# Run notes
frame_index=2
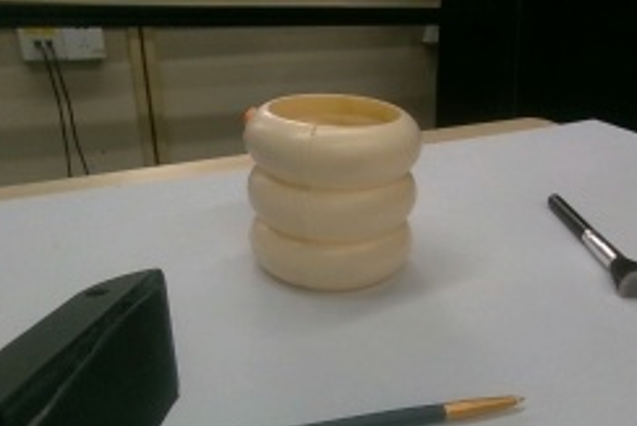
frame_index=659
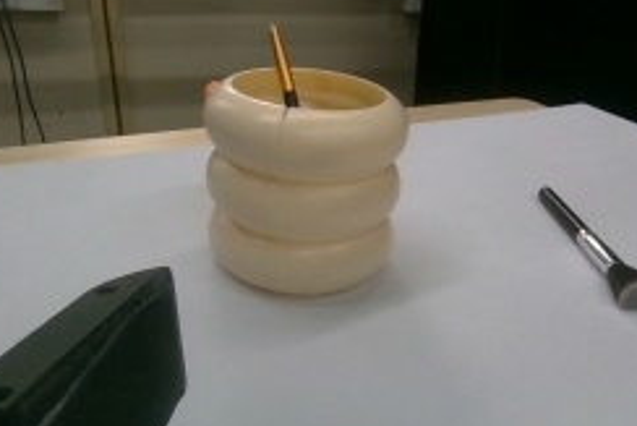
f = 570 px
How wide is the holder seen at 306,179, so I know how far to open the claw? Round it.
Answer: ~10 centimeters
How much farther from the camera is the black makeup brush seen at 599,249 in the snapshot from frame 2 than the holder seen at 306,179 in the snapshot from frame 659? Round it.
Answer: 14 centimeters
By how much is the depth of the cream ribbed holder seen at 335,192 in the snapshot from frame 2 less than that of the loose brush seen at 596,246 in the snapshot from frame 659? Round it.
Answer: 6 centimeters
